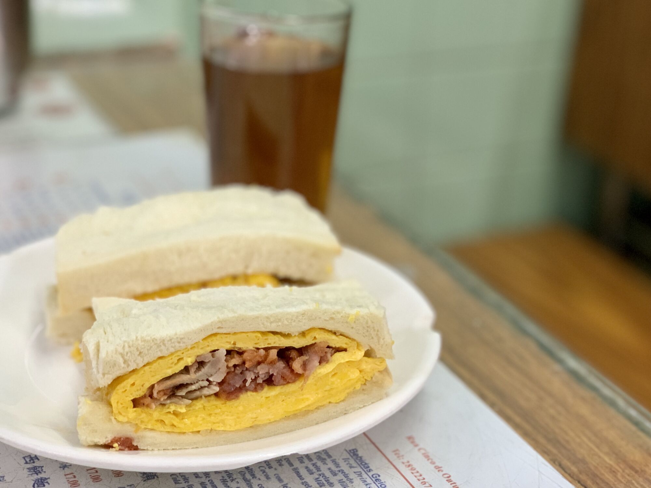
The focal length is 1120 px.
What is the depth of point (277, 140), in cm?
54.2
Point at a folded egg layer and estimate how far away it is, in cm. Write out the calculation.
Location: (248, 402)
Edges: (111, 404), (384, 361)
Size in pixels = √((384 - 111)² + (404 - 361)²) = 276 px
Real size ≈ 9.7 cm
Depth = focal length × real size / size in pixels = 1120 × 9.7 / 276 = 39.4 cm
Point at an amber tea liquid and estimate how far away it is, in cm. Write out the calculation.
Location: (272, 112)
Edges: (259, 34), (311, 205)
Size in pixels = √((311 - 259)² + (205 - 34)²) = 179 px
Real size ≈ 8.6 cm
Depth = focal length × real size / size in pixels = 1120 × 8.6 / 179 = 53.8 cm
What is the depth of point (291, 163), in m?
0.547
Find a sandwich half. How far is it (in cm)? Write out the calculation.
Location: (228, 365)
Edges: (88, 386), (390, 339)
Size in pixels = √((390 - 88)² + (386 - 339)²) = 306 px
Real size ≈ 10.7 cm
Depth = focal length × real size / size in pixels = 1120 × 10.7 / 306 = 39.2 cm
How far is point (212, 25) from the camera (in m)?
0.534
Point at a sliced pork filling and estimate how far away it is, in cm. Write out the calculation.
Location: (236, 372)
Edges: (132, 400), (336, 351)
Size in pixels = √((336 - 132)² + (400 - 351)²) = 210 px
Real size ≈ 7.3 cm
Depth = focal length × real size / size in pixels = 1120 × 7.3 / 210 = 38.9 cm
